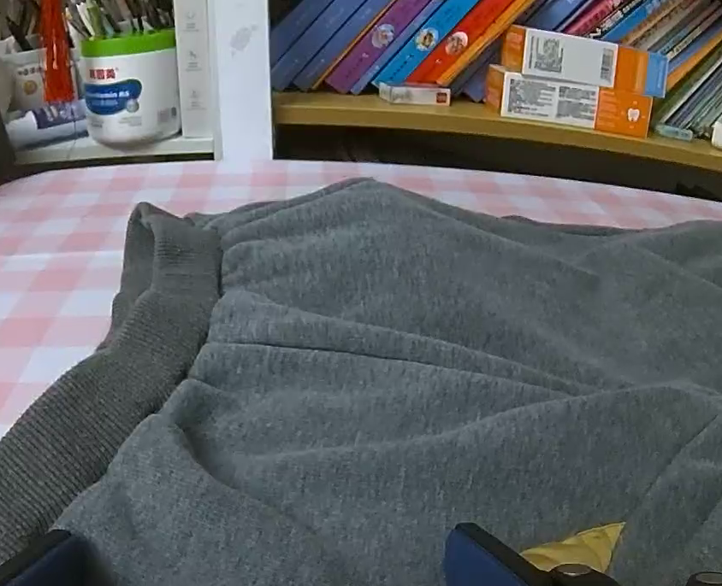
Using depth, how far is the grey sweatshirt at (435, 375) from the pen pot at (127, 84)? Give it in centimetres. Tell me briefly.
distance from the grey sweatshirt at (435, 375) to the pen pot at (127, 84) is roughly 43.4 cm
Measure the spot at (609, 337) to the spot at (191, 193), straight line. Give it in centimetres. Tell me briefly.
Taking depth into account, the spot at (609, 337) and the spot at (191, 193) are 28.7 cm apart.
how far away is the grey sweatshirt at (435, 375) from the camera in this shot
Give it in centimetres. Tell me briefly.
From the viewpoint of this photo, the grey sweatshirt at (435, 375) is 18.9 cm away.
Tell me the depth offset from the spot at (323, 269) to the pen pot at (127, 84). Give it in centimetres. Tell me briefly.
Depth-wise, the pen pot at (127, 84) exceeds the spot at (323, 269) by 26.9 cm.
